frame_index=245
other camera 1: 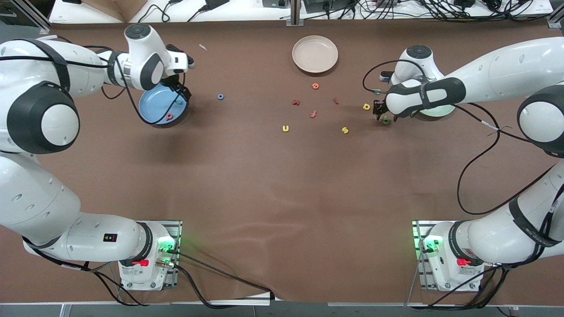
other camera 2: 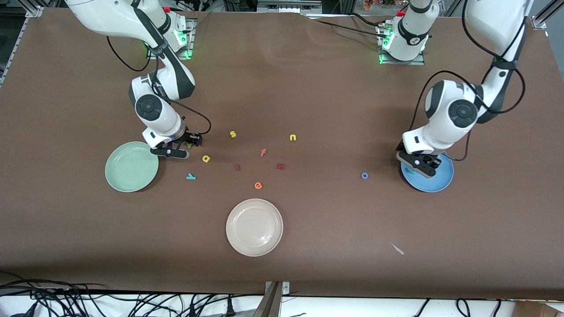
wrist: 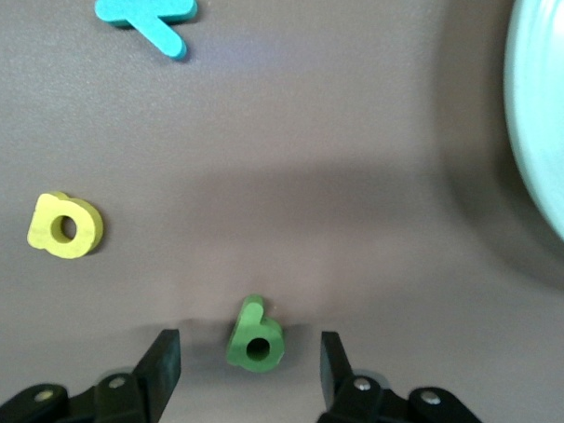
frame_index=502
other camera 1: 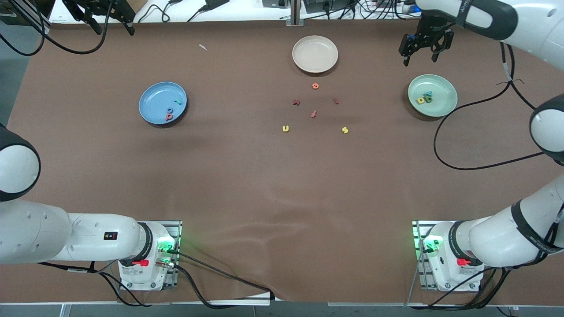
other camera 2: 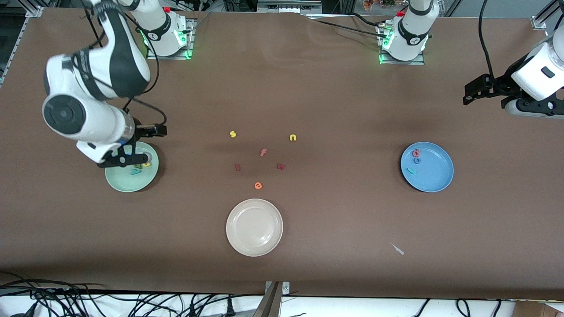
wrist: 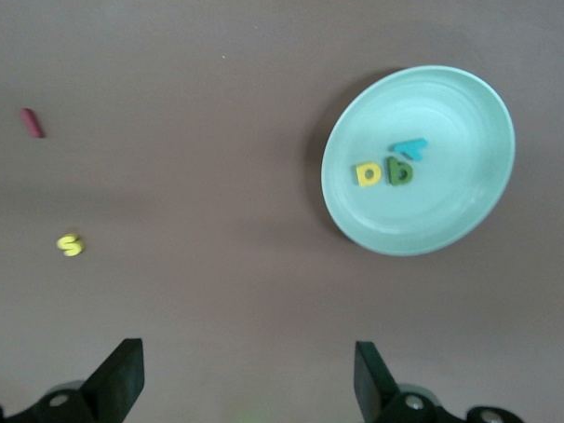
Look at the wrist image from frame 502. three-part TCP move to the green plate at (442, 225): 20.4 centimetres right, then 2.1 centimetres up, then 24.9 centimetres forward
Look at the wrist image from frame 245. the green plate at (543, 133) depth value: 13.7 centimetres
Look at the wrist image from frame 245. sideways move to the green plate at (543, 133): 11.3 centimetres right
